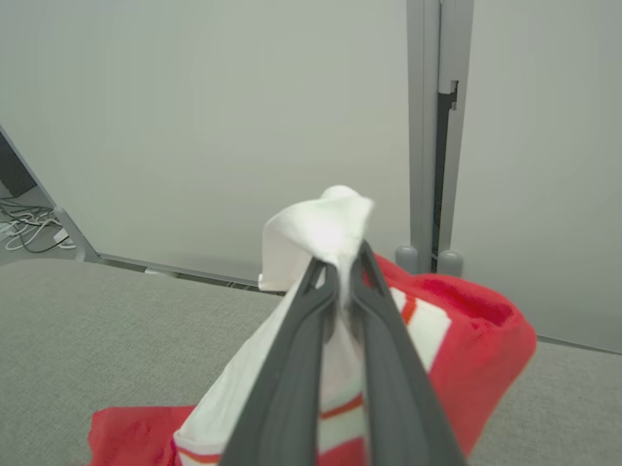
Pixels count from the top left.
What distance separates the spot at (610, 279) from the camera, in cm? About 39.1 cm.
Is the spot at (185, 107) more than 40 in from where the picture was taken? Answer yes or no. no
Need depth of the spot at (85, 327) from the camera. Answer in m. Estimated at 0.368 m.
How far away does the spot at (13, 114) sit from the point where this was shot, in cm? I'd estimate 73.9 cm.
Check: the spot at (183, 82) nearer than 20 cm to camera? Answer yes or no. no
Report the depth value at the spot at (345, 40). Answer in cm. Estimated at 37.2 cm.
